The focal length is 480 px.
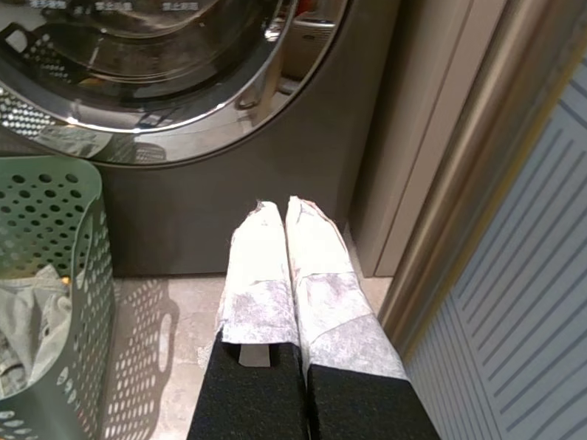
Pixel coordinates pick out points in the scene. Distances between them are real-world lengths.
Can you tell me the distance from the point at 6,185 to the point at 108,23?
0.299 m

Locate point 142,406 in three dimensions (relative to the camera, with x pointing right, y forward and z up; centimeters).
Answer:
(-23.1, 69.9, -28.6)

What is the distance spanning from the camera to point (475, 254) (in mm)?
361

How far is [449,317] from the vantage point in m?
0.405

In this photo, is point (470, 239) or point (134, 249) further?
point (134, 249)

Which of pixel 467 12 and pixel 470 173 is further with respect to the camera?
pixel 467 12

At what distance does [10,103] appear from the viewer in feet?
1.840

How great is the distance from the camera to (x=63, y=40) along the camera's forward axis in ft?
1.737

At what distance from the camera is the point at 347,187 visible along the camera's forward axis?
0.768 meters

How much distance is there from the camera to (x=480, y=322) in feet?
1.245

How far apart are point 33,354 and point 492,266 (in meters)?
0.616

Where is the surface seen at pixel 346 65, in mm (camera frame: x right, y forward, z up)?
(63, 602, 191)

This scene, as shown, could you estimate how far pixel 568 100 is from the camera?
28.5cm

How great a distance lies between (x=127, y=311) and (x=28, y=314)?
0.178 metres

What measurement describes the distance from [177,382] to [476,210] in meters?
0.568

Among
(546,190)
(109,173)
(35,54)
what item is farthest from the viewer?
(109,173)

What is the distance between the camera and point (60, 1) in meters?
0.498
